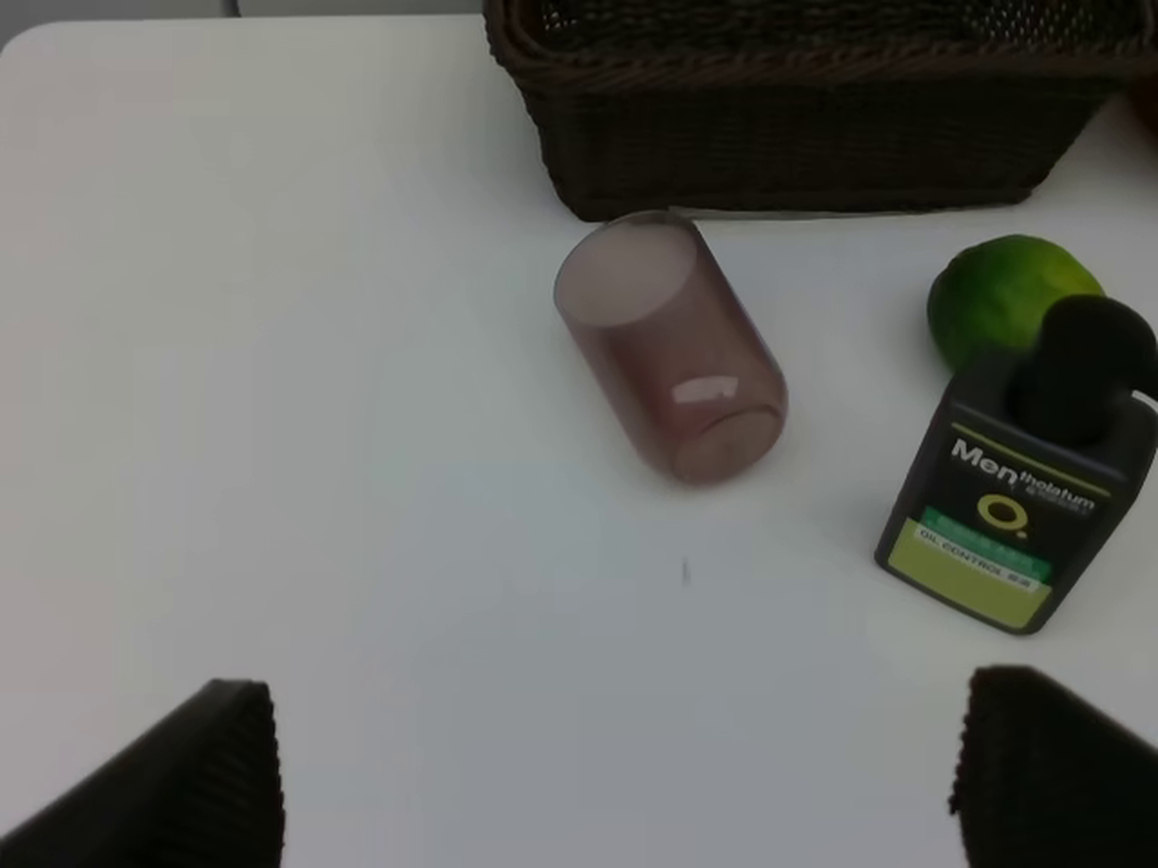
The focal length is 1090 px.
Suppose the fingers open to 11 cm. Is the cup at [670, 371] too wide to slip between them? Yes or no?

No.

Pretend the robot grabs the cup at [670, 371] and brings it to the dark green bottle at [1023, 490]. Does the gripper carry it left or right in the frame?

Right.

Which horizontal direction in the frame leads the dark green bottle at [1023, 490] to the dark basket at [815, 109]?

Left.

Which way does the dark basket at [815, 109] have to go in the picture to reach the cup at [670, 371]? Up or down?

Down.

Starting at the dark basket at [815, 109] in the picture, would you move down or up to reach the dark green bottle at [1023, 490]?

Down.

